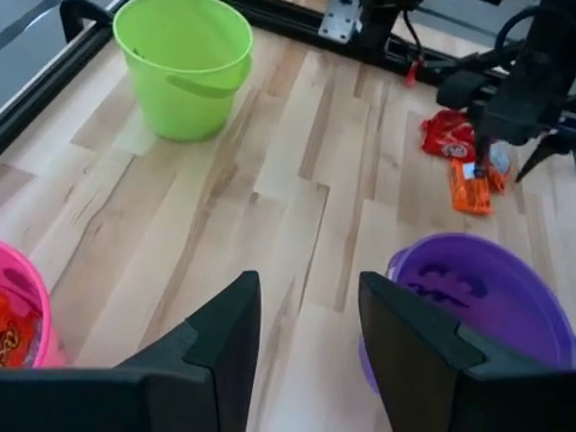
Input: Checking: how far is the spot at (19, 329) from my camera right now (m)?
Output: 0.288
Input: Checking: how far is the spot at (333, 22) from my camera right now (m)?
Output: 0.651
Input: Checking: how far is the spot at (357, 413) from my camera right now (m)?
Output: 0.344
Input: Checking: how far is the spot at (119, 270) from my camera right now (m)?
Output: 0.370
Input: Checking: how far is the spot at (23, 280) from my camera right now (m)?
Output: 0.266
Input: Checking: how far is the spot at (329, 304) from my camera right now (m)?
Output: 0.397
